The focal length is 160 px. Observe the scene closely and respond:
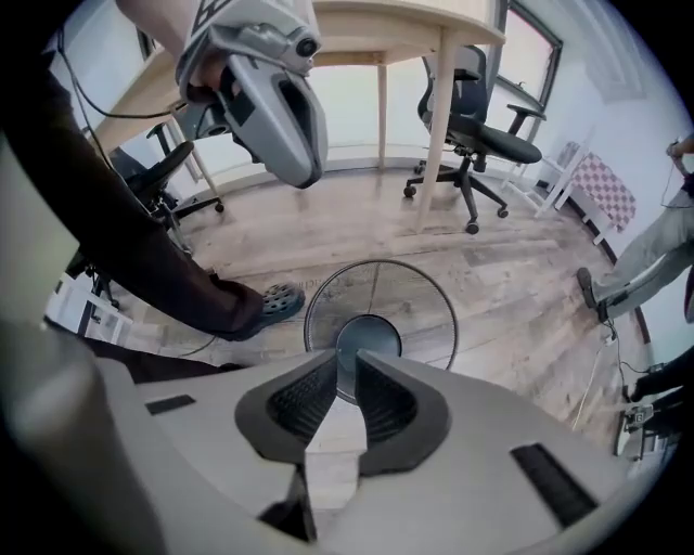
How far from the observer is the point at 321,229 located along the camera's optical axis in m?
0.710

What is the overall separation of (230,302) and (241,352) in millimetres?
189

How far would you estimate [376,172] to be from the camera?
1.006m

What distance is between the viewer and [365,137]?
1.141m

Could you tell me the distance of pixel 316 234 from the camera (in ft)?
2.274

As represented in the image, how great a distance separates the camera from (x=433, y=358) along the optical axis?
0.418 meters

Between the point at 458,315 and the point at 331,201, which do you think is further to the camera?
the point at 331,201

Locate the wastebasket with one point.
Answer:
(374, 306)

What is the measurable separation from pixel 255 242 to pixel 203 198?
0.864m

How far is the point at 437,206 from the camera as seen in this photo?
79.1 centimetres

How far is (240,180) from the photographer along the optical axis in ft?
3.217

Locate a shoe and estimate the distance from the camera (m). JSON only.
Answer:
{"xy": [277, 298], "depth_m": 0.462}

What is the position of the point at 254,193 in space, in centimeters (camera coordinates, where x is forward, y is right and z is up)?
(94.9, -61.9, 55.4)

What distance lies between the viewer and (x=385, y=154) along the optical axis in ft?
3.354

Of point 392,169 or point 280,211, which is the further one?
point 392,169

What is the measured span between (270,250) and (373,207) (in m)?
0.533

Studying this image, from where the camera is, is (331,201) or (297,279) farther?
(331,201)

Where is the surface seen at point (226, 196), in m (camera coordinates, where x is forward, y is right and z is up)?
(0.975, -0.883, 0.581)

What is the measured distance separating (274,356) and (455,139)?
113.3 centimetres
